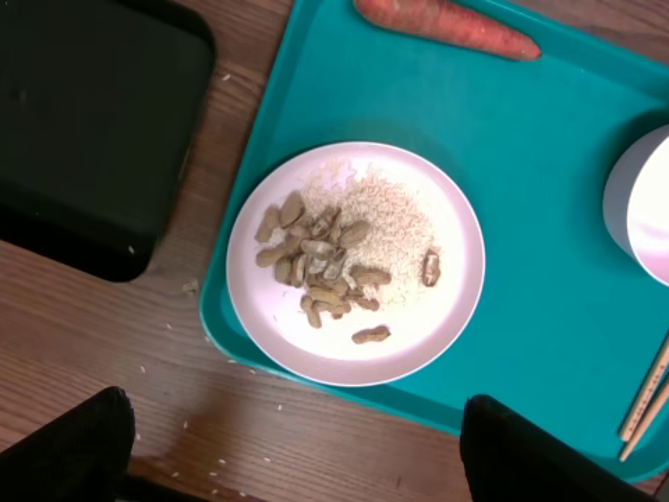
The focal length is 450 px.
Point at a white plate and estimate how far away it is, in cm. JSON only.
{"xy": [317, 353], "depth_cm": 36.3}
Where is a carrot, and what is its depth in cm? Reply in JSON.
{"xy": [438, 20], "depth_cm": 27.9}
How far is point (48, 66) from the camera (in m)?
0.314
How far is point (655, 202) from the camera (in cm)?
32.2
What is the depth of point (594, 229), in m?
0.335
